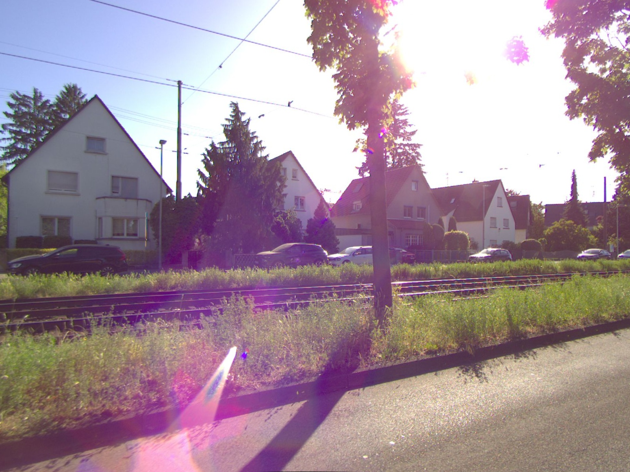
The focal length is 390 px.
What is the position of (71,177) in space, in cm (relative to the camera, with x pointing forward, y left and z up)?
(2549, 1613, 372)

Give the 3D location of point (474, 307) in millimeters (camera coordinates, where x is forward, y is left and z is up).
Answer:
(5876, -2407, -1044)

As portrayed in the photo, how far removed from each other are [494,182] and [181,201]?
41.4 meters

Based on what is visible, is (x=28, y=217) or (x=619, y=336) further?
(x=28, y=217)

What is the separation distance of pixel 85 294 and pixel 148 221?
522 inches

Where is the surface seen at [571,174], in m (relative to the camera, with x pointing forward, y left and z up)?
(69.32, -45.33, 10.47)

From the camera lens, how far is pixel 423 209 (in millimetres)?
42422

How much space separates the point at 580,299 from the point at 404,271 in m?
8.89

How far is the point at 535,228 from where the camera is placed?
6150cm

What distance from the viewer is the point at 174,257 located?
2331 cm

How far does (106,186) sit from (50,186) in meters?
3.21

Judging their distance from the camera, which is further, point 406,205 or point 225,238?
point 406,205

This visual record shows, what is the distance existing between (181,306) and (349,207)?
3623 centimetres

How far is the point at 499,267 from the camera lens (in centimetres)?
2070

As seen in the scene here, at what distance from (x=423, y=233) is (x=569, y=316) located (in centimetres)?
2939

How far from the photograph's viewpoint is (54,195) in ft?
81.4

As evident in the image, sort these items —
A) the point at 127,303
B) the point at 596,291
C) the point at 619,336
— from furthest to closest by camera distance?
the point at 127,303 > the point at 596,291 > the point at 619,336

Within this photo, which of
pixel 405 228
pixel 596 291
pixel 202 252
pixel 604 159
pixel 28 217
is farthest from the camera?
pixel 405 228

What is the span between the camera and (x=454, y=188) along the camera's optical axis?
2126 inches

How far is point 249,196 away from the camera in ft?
86.4

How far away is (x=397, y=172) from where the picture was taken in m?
42.2

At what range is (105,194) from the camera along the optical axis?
991 inches
